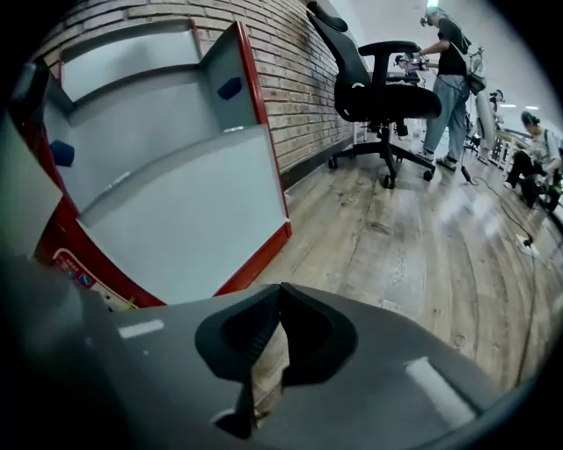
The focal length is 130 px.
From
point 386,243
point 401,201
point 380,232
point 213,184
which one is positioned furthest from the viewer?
point 401,201

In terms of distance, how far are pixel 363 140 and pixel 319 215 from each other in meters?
1.84

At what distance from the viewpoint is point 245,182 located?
23.7 cm

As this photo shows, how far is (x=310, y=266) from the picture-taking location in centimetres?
32.3

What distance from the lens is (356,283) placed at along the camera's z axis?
263mm

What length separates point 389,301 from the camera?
211mm

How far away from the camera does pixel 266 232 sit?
1.036 feet

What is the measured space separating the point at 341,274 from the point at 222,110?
497 millimetres

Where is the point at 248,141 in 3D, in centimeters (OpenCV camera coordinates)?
(-6.0, -14.2, 21.4)

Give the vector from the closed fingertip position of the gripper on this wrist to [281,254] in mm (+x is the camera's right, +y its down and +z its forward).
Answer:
(4, 43, 263)

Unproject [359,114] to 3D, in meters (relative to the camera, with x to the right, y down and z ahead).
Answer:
(0.427, -0.586, 0.553)

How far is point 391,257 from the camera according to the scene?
0.29 m

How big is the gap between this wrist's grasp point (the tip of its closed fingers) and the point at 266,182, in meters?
0.22

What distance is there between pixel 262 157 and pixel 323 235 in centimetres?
28.0

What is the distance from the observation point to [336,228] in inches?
16.13

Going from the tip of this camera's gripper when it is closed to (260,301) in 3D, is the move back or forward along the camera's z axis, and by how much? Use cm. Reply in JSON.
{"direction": "back", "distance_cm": 3.0}

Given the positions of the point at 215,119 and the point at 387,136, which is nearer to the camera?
the point at 215,119

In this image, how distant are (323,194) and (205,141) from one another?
1.694 feet

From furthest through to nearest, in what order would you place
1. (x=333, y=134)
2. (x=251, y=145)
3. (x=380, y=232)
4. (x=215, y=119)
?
1. (x=333, y=134)
2. (x=380, y=232)
3. (x=215, y=119)
4. (x=251, y=145)

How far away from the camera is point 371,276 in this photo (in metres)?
0.27

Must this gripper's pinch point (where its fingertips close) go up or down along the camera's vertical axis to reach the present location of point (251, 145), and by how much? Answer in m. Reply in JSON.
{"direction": "up", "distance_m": 0.191}

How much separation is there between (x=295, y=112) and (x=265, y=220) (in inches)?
24.45

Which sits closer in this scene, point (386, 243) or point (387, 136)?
point (386, 243)

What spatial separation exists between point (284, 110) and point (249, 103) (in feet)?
1.43

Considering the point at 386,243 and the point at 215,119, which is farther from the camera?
the point at 386,243

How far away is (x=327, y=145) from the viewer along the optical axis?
0.94 metres

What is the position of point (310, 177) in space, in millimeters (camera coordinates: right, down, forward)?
(165, -252, 750)
